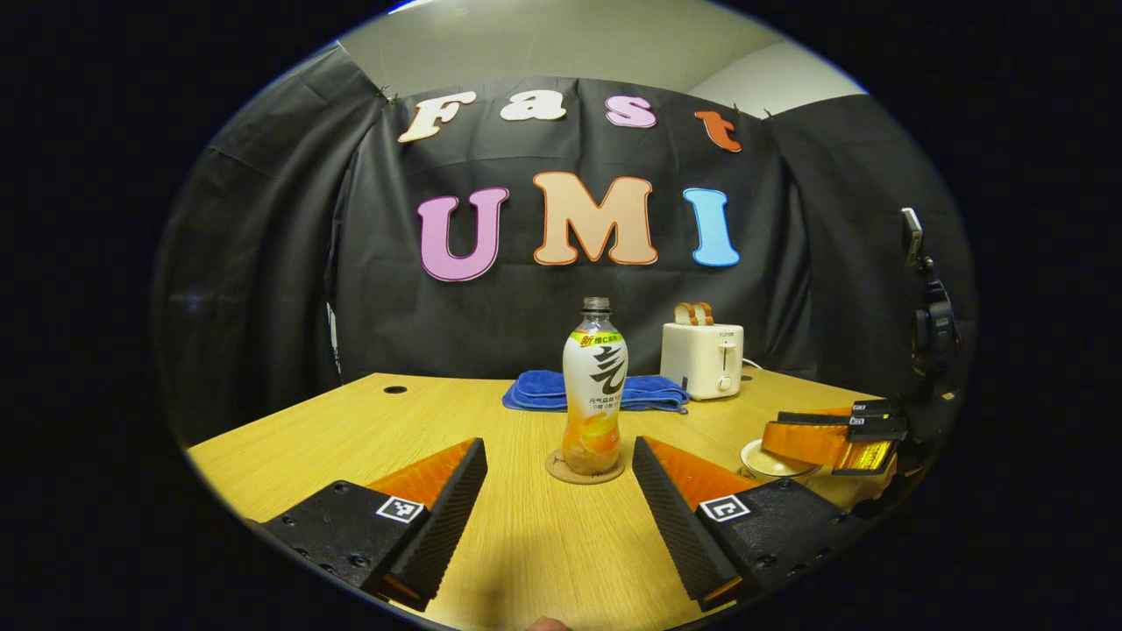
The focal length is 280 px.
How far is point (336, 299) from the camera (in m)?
0.615
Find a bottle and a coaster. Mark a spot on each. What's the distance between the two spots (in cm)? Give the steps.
Bottle: at (593, 360), depth ≈ 23.3 cm
Coaster: at (558, 470), depth ≈ 26.0 cm
Difference in the image plane ≈ 14.5 cm
Depth difference = 26.0 − 23.3 = 2.7 cm
Distance = √(difference in the image plane² + depth difference²) = √(14.5² + 2.7²) = 14.7 cm
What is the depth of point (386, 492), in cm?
7.6
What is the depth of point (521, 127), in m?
0.720
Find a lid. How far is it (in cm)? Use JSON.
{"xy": [757, 454], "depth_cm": 18.9}
